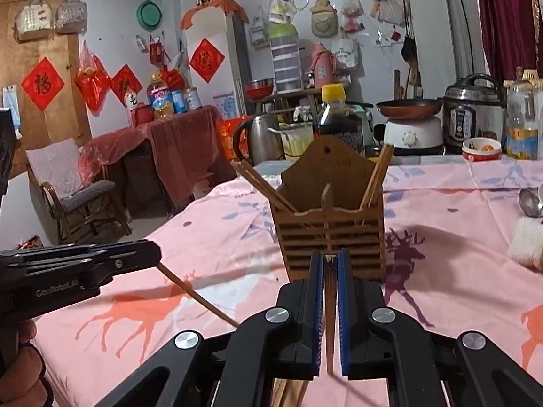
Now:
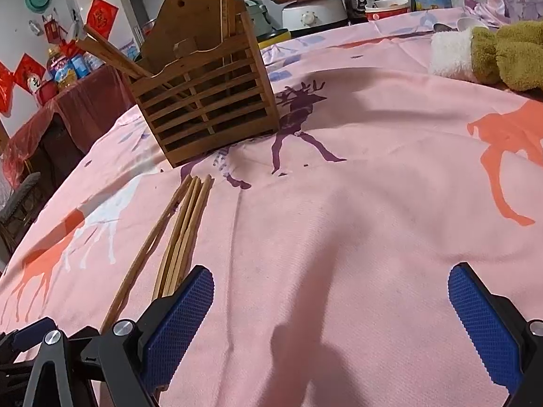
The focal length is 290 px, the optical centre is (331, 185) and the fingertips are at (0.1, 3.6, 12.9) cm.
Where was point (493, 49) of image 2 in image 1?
out of view
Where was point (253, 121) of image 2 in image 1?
[368, 271]
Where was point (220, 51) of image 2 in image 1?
[357, 216]
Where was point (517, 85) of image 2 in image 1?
out of view
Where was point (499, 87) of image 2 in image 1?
out of view
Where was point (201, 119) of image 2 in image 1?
[327, 256]
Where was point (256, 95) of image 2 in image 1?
[377, 253]
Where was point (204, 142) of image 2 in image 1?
[324, 273]
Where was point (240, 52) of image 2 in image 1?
[374, 220]
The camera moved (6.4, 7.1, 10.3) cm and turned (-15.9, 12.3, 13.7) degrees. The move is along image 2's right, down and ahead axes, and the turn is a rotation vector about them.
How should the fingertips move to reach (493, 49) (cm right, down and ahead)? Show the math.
Same point in image 1: out of view, so can't triangulate
Depth ≈ 24.2 cm
Right of the camera ≈ 16.8 cm
Down from the camera ≈ -14.1 cm
Offset = (right, down, depth) - fingertips = (16.8, -14.1, 24.2) - (0.1, 3.6, 12.9) = (16.7, -17.7, 11.3) cm
Is that point where the fingertips would close? no
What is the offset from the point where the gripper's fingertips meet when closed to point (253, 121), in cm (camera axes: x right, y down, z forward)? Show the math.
Same point in image 1: (368, 271)
Lens distortion: too large to triangulate
Depth ≈ 29.8 cm
Right of the camera ≈ -8.4 cm
Down from the camera ≈ -6.8 cm
Offset = (right, down, depth) - fingertips = (-8.4, -6.8, 29.8) - (0.1, 3.6, 12.9) = (-8.5, -10.4, 16.9) cm
Is that point where the fingertips would close? no
